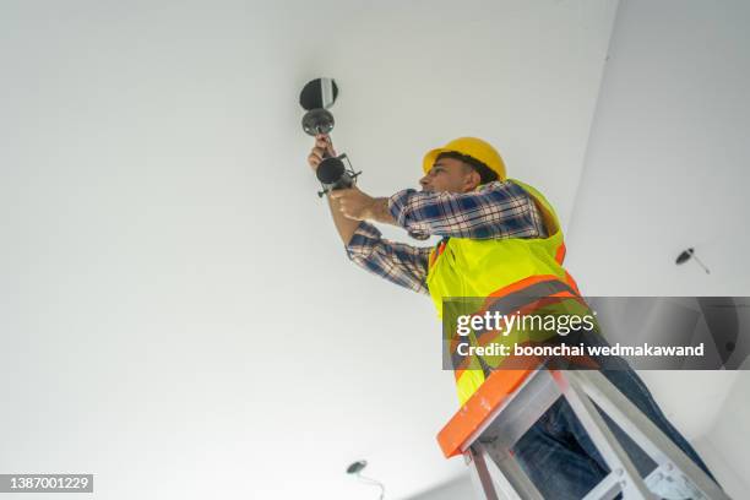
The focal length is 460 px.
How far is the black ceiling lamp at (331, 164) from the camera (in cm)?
129.2
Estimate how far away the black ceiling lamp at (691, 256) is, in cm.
234.4
